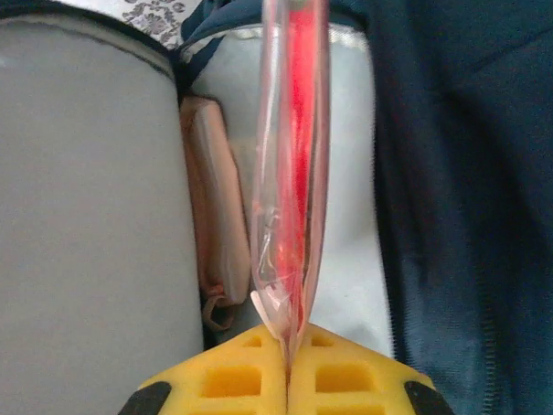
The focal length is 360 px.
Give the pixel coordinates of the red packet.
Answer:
[291, 167]

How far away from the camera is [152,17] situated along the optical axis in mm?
443

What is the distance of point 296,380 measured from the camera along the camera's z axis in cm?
6.4

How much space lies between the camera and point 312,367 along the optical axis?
69 mm

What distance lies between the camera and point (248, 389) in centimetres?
7.1

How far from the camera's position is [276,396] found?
0.06 m

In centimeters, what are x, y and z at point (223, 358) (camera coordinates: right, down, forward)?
(-1.1, 3.0, 7.2)

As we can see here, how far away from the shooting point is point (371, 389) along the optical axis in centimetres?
6.4

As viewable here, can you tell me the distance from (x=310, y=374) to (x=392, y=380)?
0.048ft

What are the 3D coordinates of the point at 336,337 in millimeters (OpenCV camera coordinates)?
(14, 29, 81)

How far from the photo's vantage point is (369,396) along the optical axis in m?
0.06

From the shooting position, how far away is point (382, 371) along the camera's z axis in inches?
2.60

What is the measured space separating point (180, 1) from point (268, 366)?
47.4 centimetres
